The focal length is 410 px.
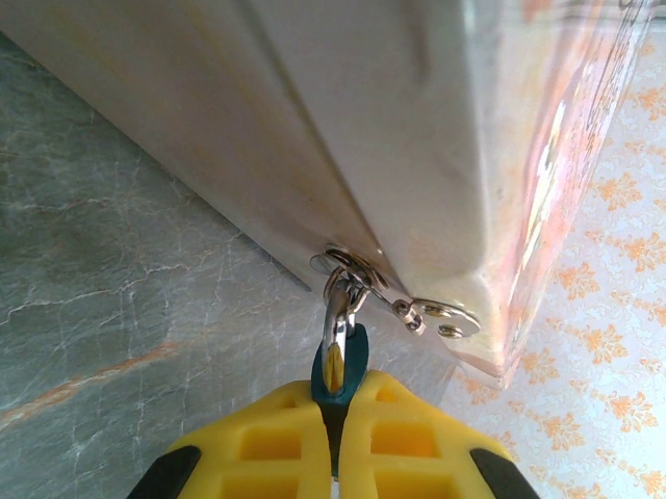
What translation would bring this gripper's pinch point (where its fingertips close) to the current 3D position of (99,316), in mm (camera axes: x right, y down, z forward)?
(-67, -16, 23)

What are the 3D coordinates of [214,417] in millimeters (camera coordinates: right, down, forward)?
(-50, 73, 178)

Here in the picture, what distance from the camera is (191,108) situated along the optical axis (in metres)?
0.07

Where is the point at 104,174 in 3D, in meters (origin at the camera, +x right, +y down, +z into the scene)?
(-0.057, -0.019, 0.103)

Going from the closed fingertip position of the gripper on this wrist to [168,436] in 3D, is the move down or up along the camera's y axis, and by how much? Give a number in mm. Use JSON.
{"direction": "down", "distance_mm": 38}

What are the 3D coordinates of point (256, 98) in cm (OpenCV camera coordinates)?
(-1.1, -2.3, 6.3)

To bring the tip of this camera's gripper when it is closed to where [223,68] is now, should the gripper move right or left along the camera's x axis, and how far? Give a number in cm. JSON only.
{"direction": "left", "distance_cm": 1.7}

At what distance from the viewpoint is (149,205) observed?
116 mm

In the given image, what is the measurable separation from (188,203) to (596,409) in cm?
66.3

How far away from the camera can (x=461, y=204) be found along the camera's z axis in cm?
6.4

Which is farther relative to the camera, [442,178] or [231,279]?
[231,279]

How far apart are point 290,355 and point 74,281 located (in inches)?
4.80

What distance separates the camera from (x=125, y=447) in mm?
144

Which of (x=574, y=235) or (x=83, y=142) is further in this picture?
(x=574, y=235)

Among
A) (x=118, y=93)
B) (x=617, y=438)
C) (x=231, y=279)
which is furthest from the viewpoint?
(x=617, y=438)

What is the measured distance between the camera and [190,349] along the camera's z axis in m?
0.15

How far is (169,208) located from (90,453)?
0.09 m

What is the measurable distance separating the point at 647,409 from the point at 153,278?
674 mm

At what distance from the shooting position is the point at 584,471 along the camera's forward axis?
0.57m

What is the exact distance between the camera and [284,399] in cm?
8.1

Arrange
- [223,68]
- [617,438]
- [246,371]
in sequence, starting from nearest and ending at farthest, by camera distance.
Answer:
[223,68] < [246,371] < [617,438]

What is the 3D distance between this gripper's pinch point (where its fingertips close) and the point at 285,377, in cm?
12.8

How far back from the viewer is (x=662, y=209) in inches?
22.41

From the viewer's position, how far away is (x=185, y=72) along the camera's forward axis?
2.58 inches

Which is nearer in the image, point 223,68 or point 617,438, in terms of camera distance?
point 223,68

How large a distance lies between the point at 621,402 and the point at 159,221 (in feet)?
2.21

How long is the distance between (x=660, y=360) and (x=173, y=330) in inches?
25.88
